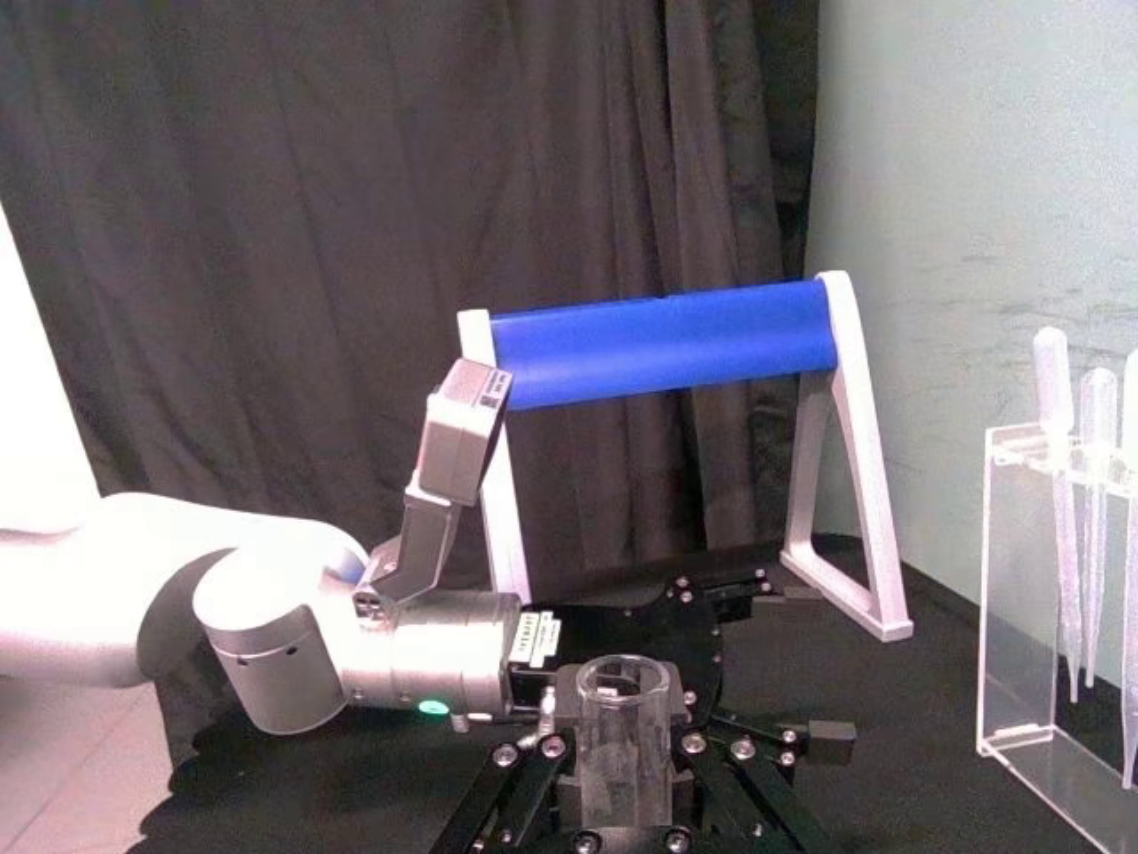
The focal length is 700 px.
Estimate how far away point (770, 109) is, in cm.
103.1
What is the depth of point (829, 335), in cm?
53.4
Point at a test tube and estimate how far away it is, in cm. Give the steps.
Position in the image: (623, 733)
Edges: (578, 741), (669, 741)
Size in pixels = 669 − 578 = 91 px
Actual size ≈ 1.9 cm
Depth = focal length × actual size ÷ size in pixels = 700 × 1.9 ÷ 91 = 14.6 cm
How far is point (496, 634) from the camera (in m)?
0.320
